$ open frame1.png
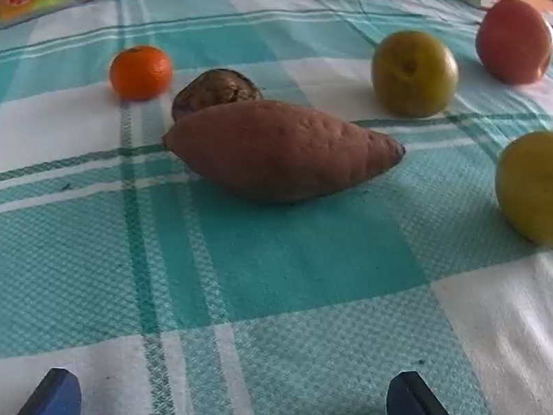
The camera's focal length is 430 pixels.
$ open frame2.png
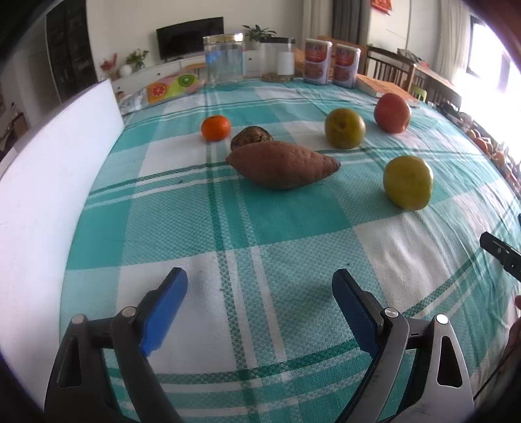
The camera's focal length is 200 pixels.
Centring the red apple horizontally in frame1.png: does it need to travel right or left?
left

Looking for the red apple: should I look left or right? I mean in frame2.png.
right

